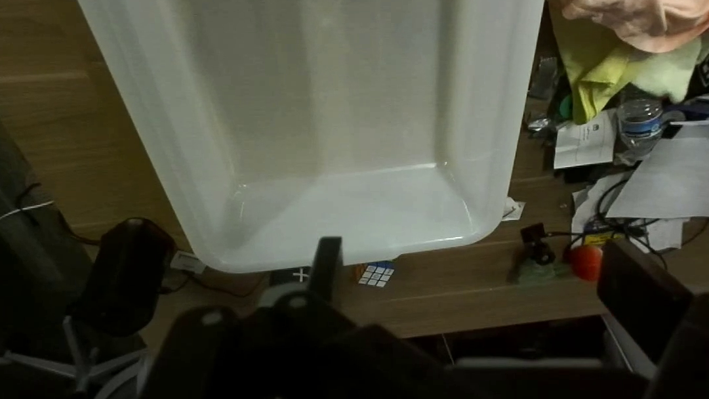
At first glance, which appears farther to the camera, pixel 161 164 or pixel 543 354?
pixel 543 354

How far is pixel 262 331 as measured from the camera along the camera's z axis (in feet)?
0.373

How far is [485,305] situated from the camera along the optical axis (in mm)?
1181

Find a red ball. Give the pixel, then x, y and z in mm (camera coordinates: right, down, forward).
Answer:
[587, 263], at (502, 137, 1009)

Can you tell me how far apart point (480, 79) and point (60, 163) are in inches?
27.16

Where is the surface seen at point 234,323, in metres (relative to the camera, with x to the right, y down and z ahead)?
(-0.027, 0.028, 0.111)

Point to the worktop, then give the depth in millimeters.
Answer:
(459, 304), 1166 millimeters

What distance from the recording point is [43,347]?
95.20 inches

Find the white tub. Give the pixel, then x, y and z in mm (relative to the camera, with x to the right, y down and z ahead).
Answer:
(354,218), at (0, 18, 463)

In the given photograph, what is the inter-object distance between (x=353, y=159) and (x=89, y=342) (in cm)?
237.9

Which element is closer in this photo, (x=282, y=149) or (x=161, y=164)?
(x=161, y=164)

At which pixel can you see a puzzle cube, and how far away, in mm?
(376, 273), 959 mm

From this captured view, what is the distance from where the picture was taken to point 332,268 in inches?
5.34

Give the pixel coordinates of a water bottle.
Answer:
(640,124)

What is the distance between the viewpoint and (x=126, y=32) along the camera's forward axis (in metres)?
0.301

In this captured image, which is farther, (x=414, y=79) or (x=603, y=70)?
(x=603, y=70)

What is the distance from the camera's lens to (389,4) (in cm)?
38.6

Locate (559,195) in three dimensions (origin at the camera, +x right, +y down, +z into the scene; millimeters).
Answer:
(406, -7, 931)

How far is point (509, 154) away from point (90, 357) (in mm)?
2529

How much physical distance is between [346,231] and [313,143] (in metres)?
0.093

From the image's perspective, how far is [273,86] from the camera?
1.397ft

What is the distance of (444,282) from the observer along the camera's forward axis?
1100mm
